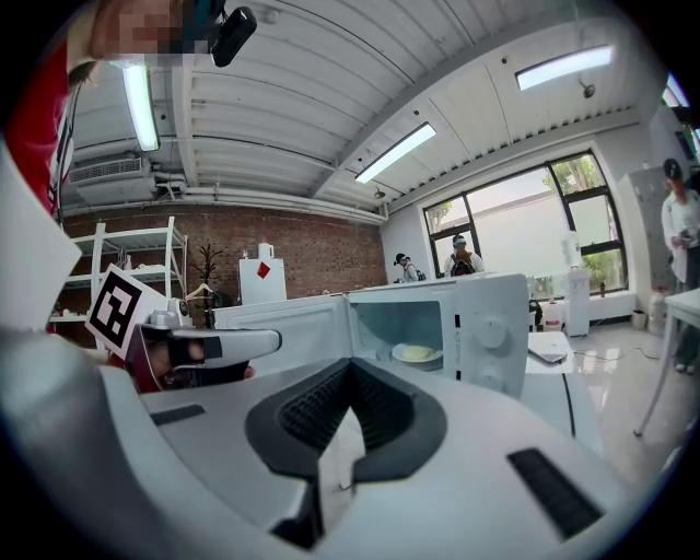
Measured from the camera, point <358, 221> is three hundred forty-six centimetres away.
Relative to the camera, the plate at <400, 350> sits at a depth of forty-two centimetres.
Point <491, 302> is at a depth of sixteen centimetres.
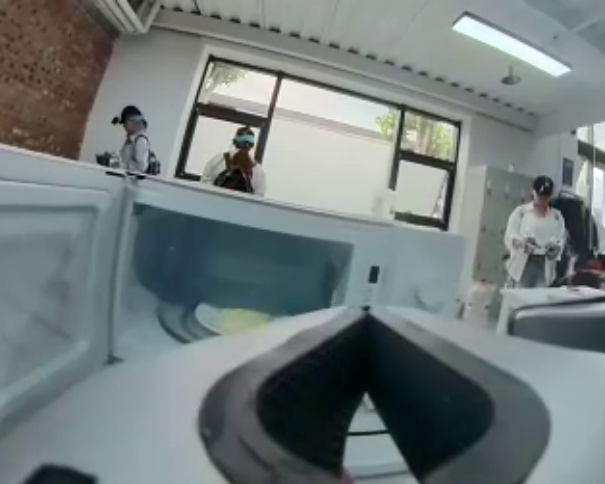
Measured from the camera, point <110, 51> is two hundred fifty-two centimetres away.
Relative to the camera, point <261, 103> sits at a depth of three hundred five centimetres.
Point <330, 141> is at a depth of three hundred twenty-one centimetres.
